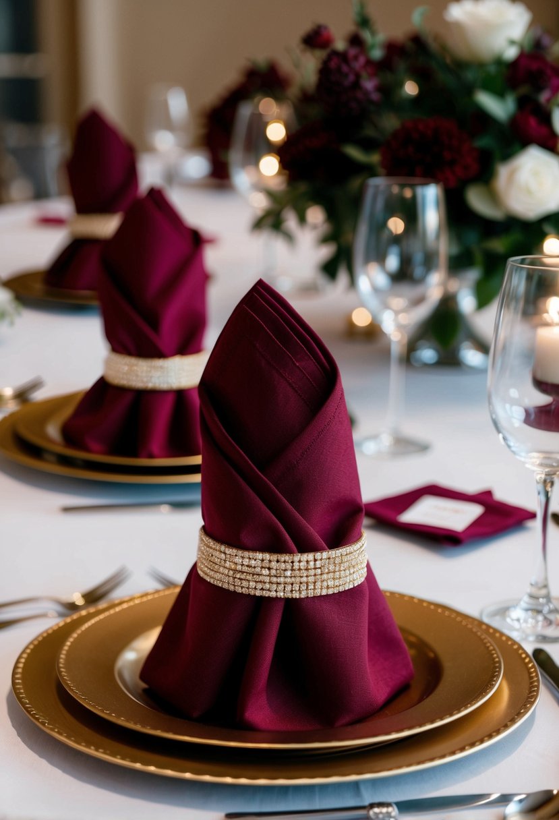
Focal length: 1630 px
Give me the range from the camera to the burgundy folded napkin at (285, 517). (in metres) Reply in plain English.
The burgundy folded napkin at (285, 517) sits 0.94 m from the camera.
Could you estimate how far the glass stemware in background at (400, 280) is from the camera (metres)? Reply in plain English.
Relative to the camera, the glass stemware in background at (400, 280) sits at a depth of 1.50 m.
Is the burgundy fabric square less than 0.7 m out from the lens? Write 1 for yes and 0 for no.
0
Farther one, pixel (152, 532) or the rhinestone napkin ring at (282, 570)? Reply in plain English.
Between pixel (152, 532) and the rhinestone napkin ring at (282, 570), the object deeper in the scene is pixel (152, 532).
distance the silverware on table at (131, 507) and the gold charger in background at (258, 764)
(in metres) Reply in plain English.
As the crow flies, the silverware on table at (131, 507) to the gold charger in background at (258, 764) is 0.44 m.
Depth of the gold charger in background at (258, 764) from the viewer (metres)? Reply in plain English.
Judging by eye, the gold charger in background at (258, 764) is 0.89 m from the camera.
Does the silverware on table at (131, 507) fall at a range of less than 0.54 m from the camera? Write 1 for yes and 0 for no.
0
the depth at pixel (540, 335) (metres)? Reply in plain English.
Relative to the camera, pixel (540, 335) sits at a depth of 1.06 m.
